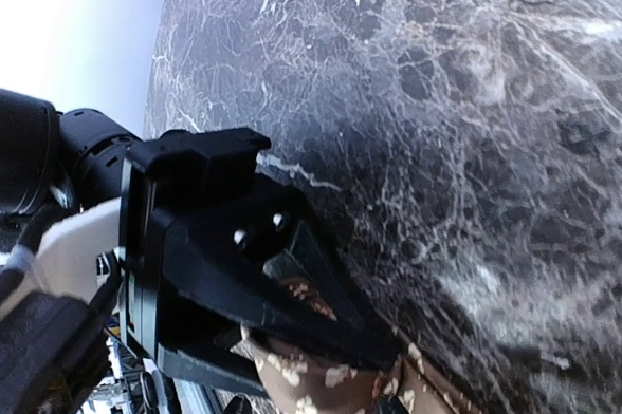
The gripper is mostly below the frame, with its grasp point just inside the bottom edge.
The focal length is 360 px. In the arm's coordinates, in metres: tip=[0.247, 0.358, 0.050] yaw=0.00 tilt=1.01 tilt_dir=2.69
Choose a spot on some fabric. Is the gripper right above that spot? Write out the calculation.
Fabric: pixel (326, 397)
Where the gripper would land: (408, 373)
Gap right in the picture ~ -0.007 m
Gap up in the picture ~ -0.001 m
Picture right, in the arm's axes = (cos(yaw), sin(yaw)) = (cos(0.00), sin(0.00)) = (1.000, 0.000)
Picture up, in the arm's axes = (-sin(yaw), cos(yaw)) = (0.000, 1.000)
Move = gap right * picture right + gap up * picture up = -0.007 * (1.000, 0.000) + (-0.001) * (0.000, 1.000) = (-0.007, -0.001) m
New position = tip + move = (0.247, 0.358) + (-0.007, -0.001) = (0.240, 0.357) m
Length of the move = sqrt((-0.007)**2 + (-0.001)**2) = 0.007 m
Lined up (within 0.02 m)? 0.007 < 0.02, so yes
